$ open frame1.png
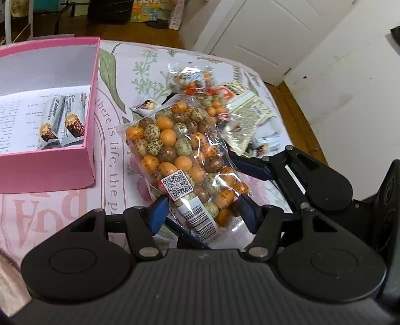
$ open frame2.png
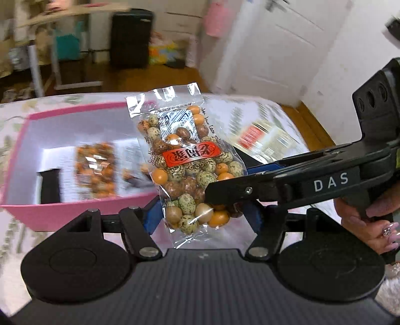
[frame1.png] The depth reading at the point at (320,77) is 1283 millimetres.
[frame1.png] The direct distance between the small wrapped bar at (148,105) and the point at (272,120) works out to 330 millimetres.
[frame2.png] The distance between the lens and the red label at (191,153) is 178 millimetres.
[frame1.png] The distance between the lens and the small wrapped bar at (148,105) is 292 millimetres.
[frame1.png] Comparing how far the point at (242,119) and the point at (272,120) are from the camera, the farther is the point at (272,120).
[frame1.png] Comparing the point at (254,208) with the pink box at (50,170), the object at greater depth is the pink box at (50,170).
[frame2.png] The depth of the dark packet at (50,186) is 270 millimetres.
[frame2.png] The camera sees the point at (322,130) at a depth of 1490 millimetres.
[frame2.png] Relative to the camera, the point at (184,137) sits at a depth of 190 millimetres.
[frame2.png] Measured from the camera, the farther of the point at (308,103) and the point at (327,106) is the point at (308,103).
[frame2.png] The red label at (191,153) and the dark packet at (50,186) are 305 millimetres apart.
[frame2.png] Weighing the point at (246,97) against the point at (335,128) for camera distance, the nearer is the point at (246,97).
